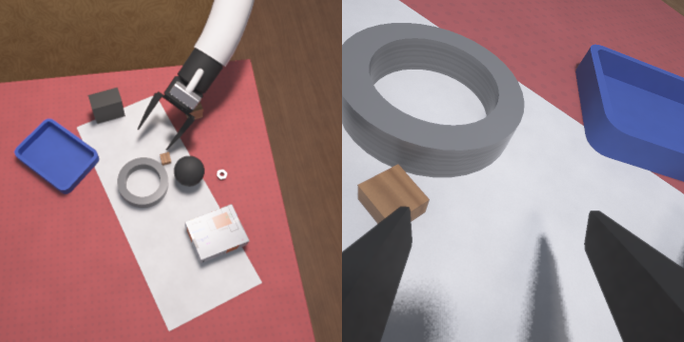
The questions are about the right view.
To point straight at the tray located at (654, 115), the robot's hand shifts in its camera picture up.
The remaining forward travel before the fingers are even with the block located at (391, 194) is 1.3 cm.
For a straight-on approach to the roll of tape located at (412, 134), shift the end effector 4.1 cm to the left and 3.2 cm up.
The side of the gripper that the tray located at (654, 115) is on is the right.
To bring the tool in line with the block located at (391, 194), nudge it left.
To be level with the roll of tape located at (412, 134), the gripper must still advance 3.2 cm.
